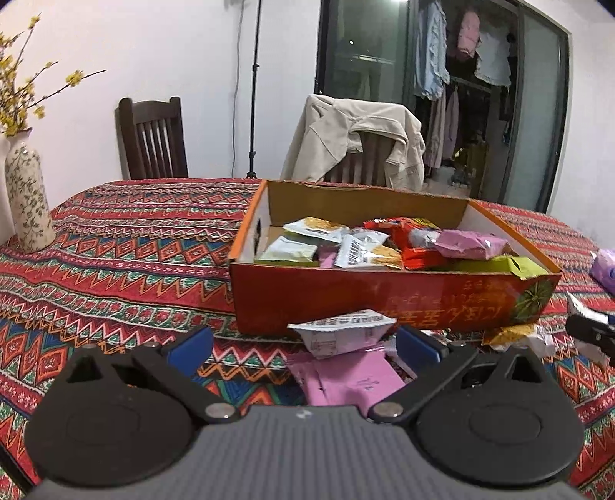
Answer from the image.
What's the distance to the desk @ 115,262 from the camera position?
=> 30.2 centimetres
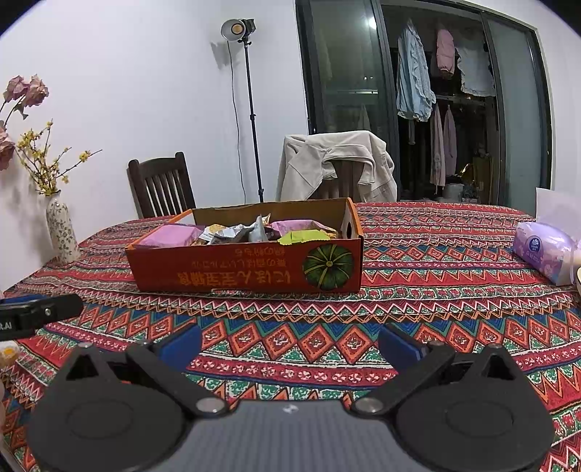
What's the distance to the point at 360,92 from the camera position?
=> 175.7 centimetres
